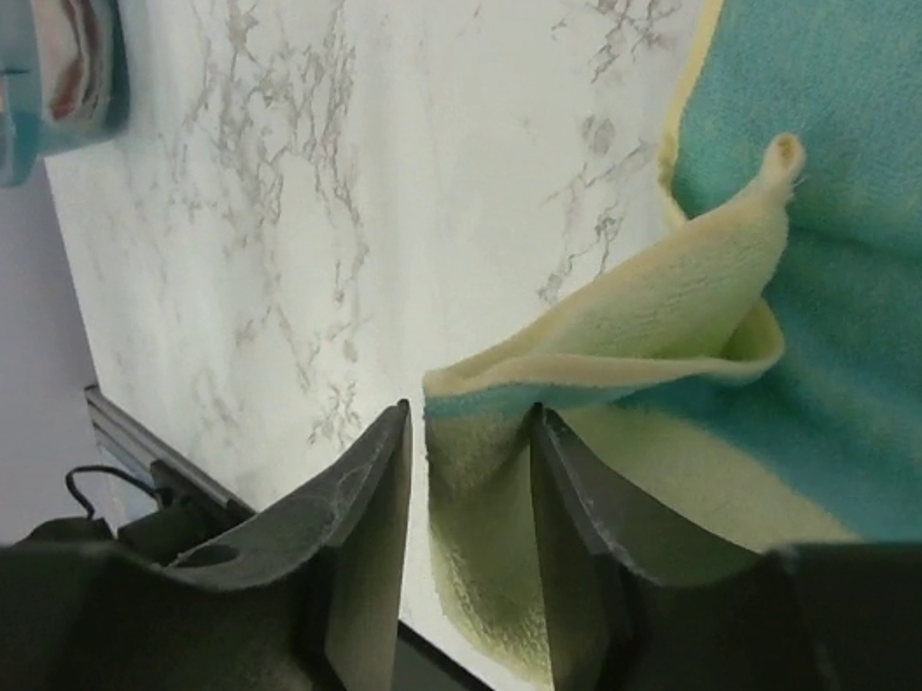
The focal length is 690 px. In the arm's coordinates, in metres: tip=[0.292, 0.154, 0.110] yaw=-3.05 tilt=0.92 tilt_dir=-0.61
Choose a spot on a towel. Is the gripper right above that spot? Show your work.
Towel: at (872, 32)
Where the gripper would land: (469, 422)
Offset right in the image ≈ 0.040 m
Offset up in the image ≈ 0.082 m
Image right, in the arm's axes = (cos(yaw), sin(yaw)) = (cos(-3.05), sin(-3.05)) = (-0.996, -0.091)
Image up, in the arm's axes = (-sin(yaw), cos(yaw)) = (0.091, -0.996)
Move = offset right * image right + offset up * image up = 0.040 * (-0.996, -0.091) + 0.082 * (0.091, -0.996) = (-0.032, -0.085) m
Goal = tip + move = (0.292, 0.154) + (-0.032, -0.085) = (0.260, 0.069) m
Distance to move = sqrt((-0.032)^2 + (-0.085)^2) = 0.091 m
Lined up (within 0.02 m)? 0.091 >= 0.02, so no
